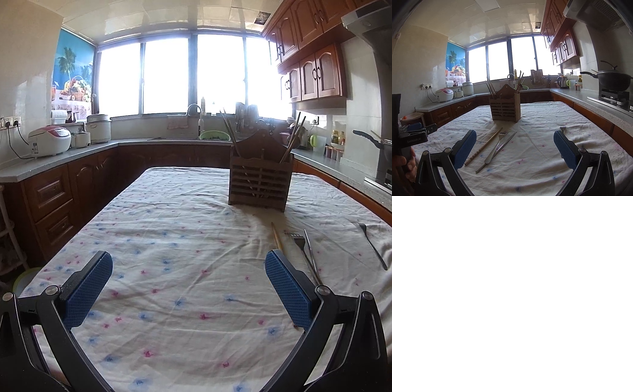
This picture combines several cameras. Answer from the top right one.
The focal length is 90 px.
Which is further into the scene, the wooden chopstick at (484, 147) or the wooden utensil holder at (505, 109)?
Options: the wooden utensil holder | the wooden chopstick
the wooden utensil holder
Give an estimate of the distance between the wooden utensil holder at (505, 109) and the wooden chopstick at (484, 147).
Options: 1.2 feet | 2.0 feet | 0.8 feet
0.8 feet
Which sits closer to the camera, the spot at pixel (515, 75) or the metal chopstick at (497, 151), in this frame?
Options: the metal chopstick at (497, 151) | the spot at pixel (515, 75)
the metal chopstick at (497, 151)
